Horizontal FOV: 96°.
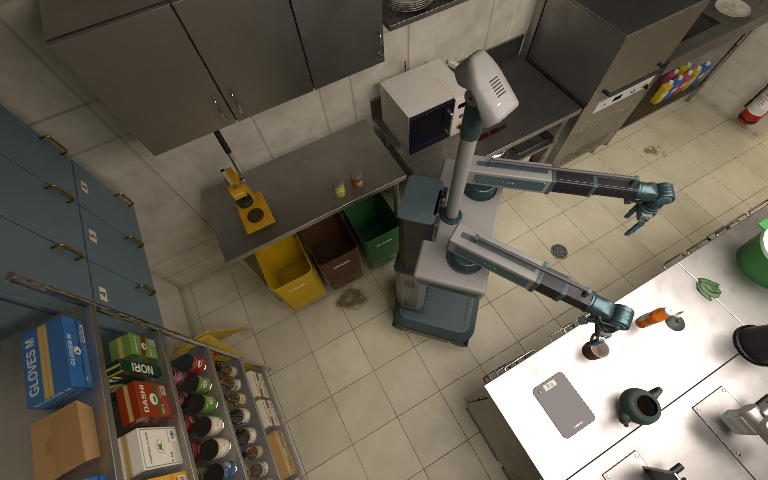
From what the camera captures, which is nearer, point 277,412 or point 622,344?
point 622,344

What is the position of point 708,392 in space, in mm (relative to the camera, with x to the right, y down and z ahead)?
(1403, 660, 1515)

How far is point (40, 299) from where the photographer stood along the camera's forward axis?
1.051 m

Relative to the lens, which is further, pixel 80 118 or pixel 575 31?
pixel 575 31

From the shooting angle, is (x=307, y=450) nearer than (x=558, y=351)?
No

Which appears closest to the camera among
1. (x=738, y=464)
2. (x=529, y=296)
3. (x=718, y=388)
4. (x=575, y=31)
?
(x=738, y=464)

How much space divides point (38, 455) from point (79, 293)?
1.857 feet

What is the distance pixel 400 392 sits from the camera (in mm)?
2387

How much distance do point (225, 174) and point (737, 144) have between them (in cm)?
426.5

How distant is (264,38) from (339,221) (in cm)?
150.7

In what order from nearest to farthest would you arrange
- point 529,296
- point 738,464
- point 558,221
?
point 738,464, point 529,296, point 558,221

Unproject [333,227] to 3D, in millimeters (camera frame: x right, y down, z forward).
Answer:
(-397, -98, 2754)

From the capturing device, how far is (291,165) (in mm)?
2205

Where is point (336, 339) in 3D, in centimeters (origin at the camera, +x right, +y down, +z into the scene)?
(-34.9, 73.0, 257.1)

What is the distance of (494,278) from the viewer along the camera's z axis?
2.718 metres

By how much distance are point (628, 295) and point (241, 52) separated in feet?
6.668

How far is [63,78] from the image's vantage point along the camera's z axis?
1384mm

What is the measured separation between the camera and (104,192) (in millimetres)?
1733

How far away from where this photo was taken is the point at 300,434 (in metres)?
2.304

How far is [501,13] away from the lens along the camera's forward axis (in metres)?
2.228

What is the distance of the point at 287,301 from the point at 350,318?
0.487 meters

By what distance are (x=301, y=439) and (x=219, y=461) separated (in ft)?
3.038

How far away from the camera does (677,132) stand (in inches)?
128.62
